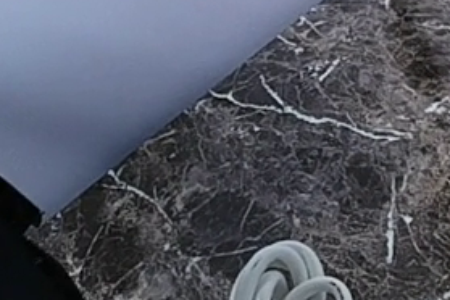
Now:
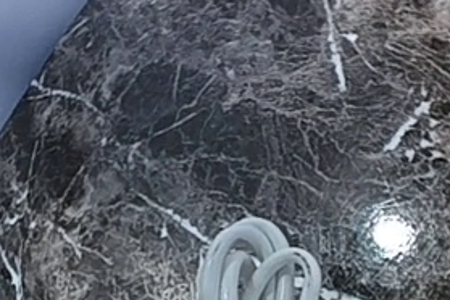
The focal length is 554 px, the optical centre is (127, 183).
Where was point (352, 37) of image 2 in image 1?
[408, 219]
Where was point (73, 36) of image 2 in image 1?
[159, 142]
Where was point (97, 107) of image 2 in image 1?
[167, 214]
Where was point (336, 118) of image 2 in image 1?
[377, 284]
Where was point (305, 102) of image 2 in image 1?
[355, 264]
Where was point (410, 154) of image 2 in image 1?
out of view
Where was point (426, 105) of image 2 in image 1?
out of view
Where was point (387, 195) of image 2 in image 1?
out of view
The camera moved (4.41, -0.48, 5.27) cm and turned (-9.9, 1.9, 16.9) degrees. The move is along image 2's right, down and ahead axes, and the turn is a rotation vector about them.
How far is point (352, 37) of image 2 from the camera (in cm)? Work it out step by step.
Same point in image 1: (408, 219)
Lens distortion: too large to triangulate
Estimated depth ≈ 34.0 cm
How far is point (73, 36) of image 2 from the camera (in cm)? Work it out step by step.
Same point in image 1: (159, 142)
Lens distortion: too large to triangulate
Estimated depth ≈ 60.0 cm
